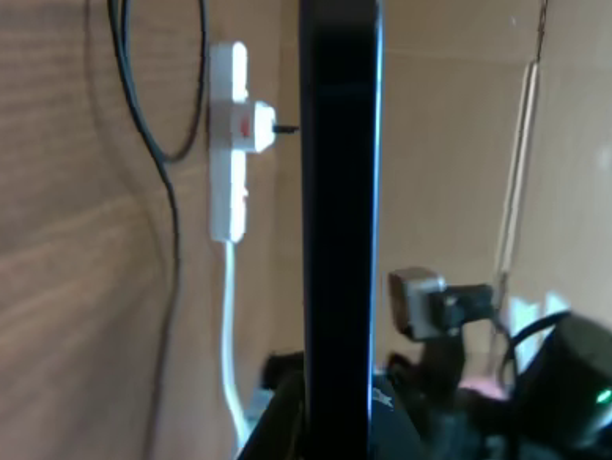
Of the phone near 340,167 and the socket near 228,152, the one nearer the lens is the phone.
Ranking the spot at 112,73 and the spot at 203,133 by depth, the farther comes out as the spot at 203,133.
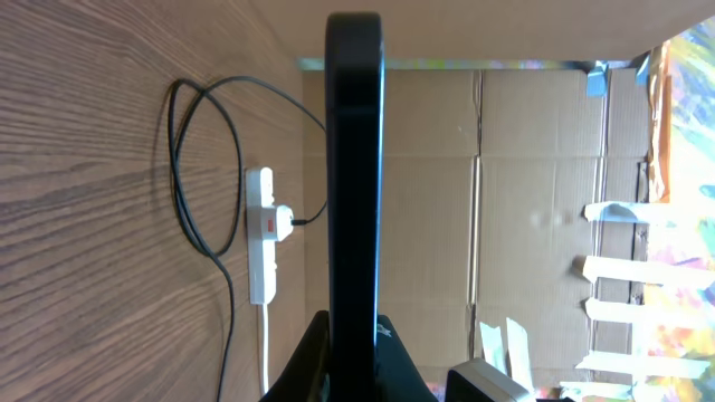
Of the phone near 354,168 and the spot at 523,144, the one nearer the lens is the phone near 354,168.
Ranking the spot at 616,333 and the spot at 118,364 by depth, the farther comes out as the spot at 616,333.
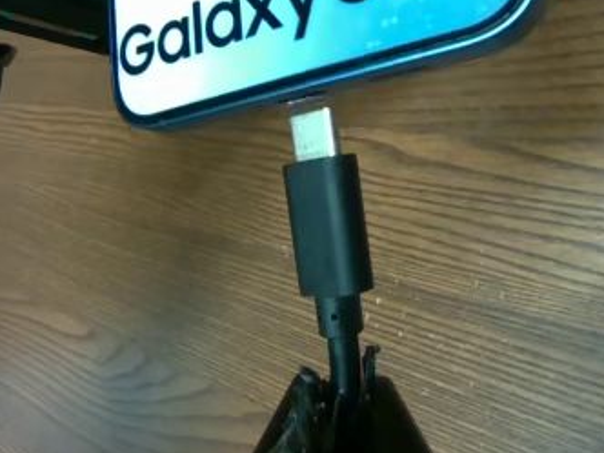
Of the spot at 404,288 and the charger near 326,219, the one nearer the lens is the charger near 326,219.
Ranking the spot at 13,330 and the spot at 190,102 by depth, the farther comes out as the spot at 13,330.
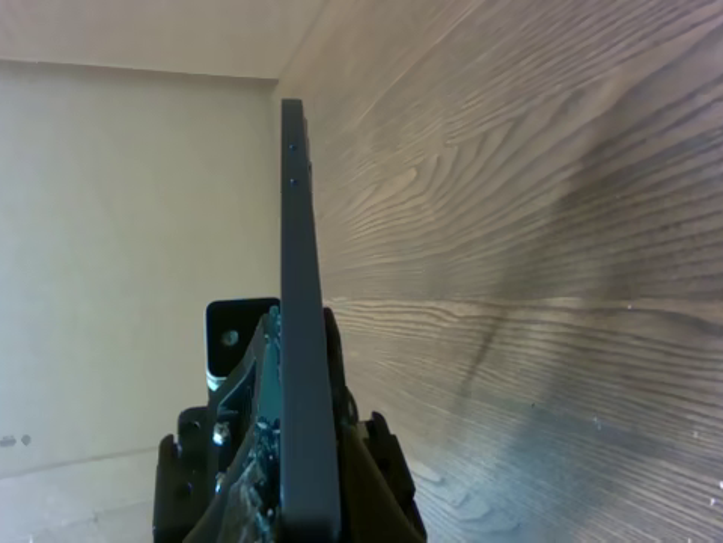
Of the spot at 326,83 and the phone near 298,303, the one nearer the lens is the phone near 298,303.
Ranking the spot at 530,246 and the spot at 704,24 by depth, the farther comes out as the spot at 530,246.
